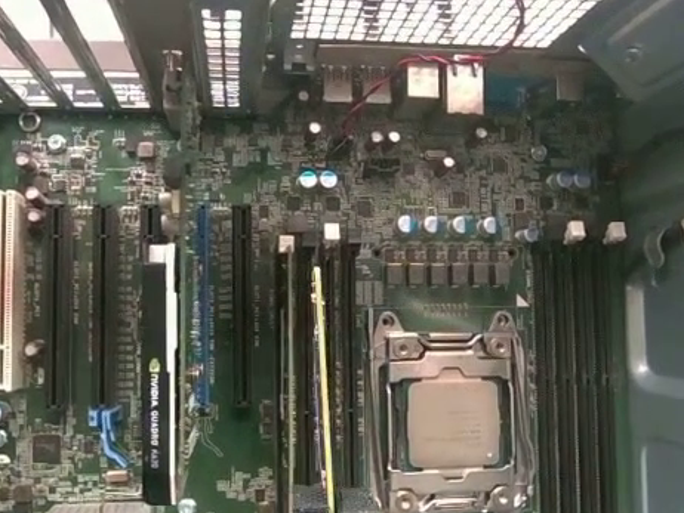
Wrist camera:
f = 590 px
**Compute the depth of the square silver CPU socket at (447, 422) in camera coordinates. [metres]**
~0.269 m

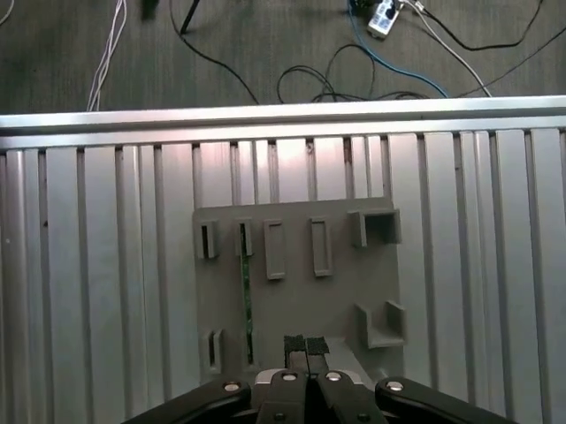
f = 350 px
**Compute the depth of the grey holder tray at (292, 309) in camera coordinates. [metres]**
~0.356 m

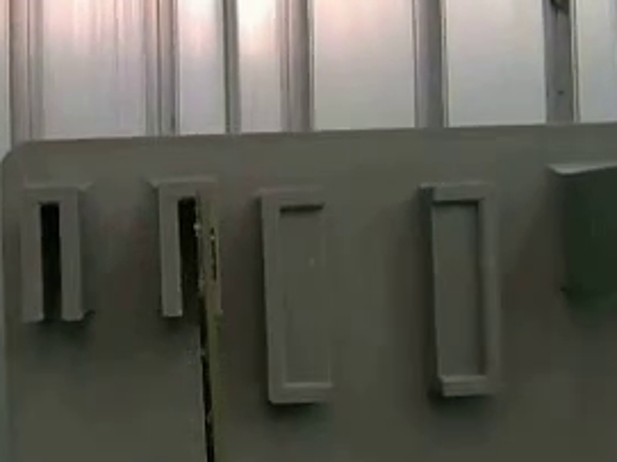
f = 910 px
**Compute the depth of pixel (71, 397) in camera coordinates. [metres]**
~0.250 m

